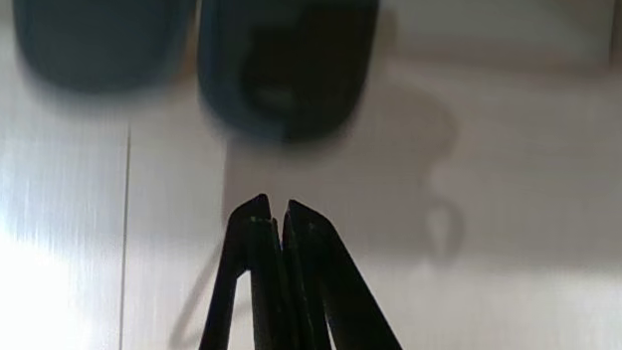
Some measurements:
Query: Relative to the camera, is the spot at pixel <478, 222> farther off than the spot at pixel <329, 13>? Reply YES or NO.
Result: YES
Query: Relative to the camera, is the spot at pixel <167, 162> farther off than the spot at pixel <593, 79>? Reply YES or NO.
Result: NO
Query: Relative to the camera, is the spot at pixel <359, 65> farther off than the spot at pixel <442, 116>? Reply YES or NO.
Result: NO
